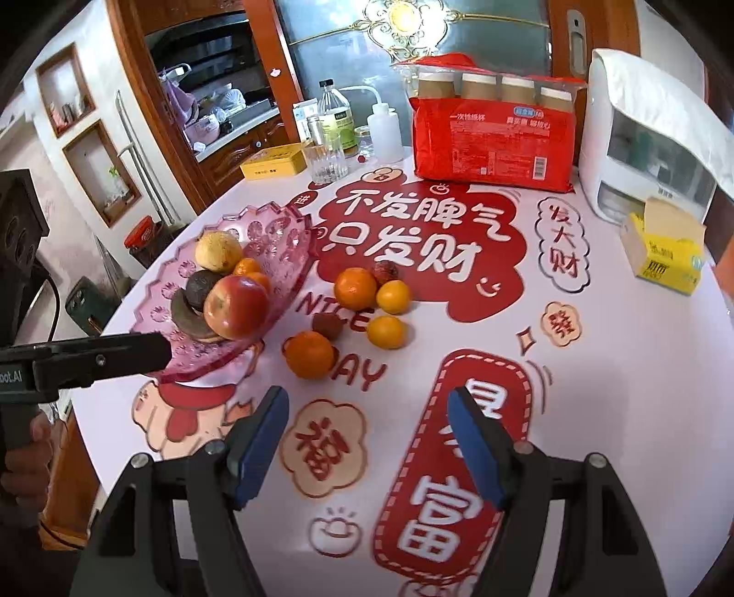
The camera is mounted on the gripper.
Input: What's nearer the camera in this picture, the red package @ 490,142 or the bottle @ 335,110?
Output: red package
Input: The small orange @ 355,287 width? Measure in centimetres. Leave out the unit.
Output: 4.5
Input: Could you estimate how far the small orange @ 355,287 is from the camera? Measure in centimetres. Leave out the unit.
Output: 28.7
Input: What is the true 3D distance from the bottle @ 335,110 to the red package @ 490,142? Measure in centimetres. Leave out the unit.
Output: 34.6
